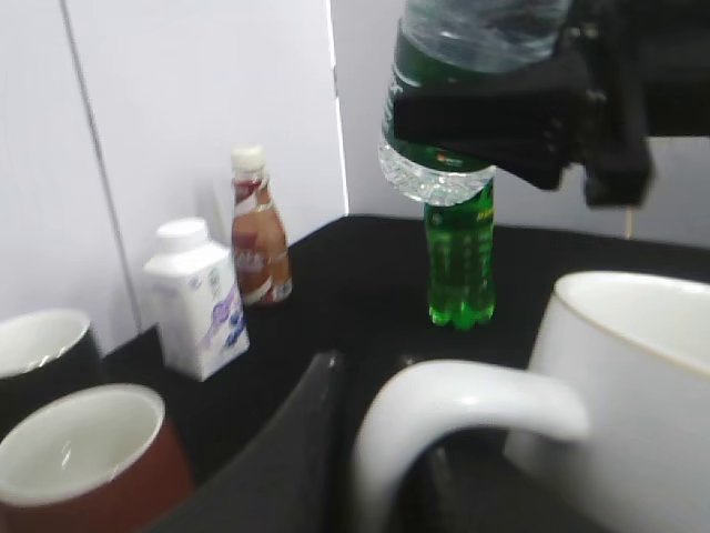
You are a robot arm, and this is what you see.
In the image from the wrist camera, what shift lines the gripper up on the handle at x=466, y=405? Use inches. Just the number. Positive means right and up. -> (+0.5, +1.1)
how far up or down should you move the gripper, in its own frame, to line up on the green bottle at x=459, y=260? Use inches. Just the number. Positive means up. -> -4.2
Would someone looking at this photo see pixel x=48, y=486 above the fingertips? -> no
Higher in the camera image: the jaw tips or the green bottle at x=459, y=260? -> the green bottle at x=459, y=260
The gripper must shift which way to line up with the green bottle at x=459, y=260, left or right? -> right
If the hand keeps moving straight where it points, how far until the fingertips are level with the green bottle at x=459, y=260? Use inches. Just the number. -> 13.5
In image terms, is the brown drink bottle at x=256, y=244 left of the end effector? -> yes
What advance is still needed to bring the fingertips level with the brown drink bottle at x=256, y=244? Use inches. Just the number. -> 16.2
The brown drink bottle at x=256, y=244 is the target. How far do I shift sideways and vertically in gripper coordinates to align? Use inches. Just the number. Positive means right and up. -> (-4.1, -4.6)
